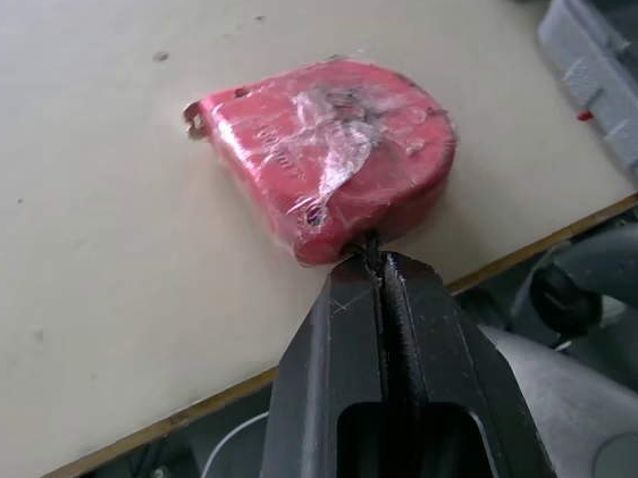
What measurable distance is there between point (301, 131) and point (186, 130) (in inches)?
1.81

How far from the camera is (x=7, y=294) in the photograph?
0.111 meters

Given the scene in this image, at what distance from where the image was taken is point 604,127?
0.467 feet

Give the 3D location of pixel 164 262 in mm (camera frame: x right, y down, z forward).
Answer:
(-40, 6, 117)

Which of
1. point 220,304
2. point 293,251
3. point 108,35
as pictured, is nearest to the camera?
point 293,251

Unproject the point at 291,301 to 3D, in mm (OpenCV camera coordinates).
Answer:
(-7, 16, 115)

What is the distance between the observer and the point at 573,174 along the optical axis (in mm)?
138

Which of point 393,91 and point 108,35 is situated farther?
point 108,35

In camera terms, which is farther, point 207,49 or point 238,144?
point 207,49

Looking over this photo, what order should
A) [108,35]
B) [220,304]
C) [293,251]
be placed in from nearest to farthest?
[293,251], [220,304], [108,35]

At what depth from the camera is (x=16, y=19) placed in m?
0.142

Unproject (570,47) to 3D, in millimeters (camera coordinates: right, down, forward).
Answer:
(82, -63, 141)

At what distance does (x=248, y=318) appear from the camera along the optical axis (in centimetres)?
11.3

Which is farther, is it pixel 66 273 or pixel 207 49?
pixel 207 49

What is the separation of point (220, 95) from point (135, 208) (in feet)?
0.126

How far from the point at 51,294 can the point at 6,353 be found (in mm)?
16

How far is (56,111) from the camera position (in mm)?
131

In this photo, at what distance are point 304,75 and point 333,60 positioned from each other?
0.42 inches

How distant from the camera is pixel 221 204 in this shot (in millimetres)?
124

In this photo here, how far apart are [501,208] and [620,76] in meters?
0.055

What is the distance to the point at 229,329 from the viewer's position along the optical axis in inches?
4.38

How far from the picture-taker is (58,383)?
0.105 metres

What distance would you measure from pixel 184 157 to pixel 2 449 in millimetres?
82
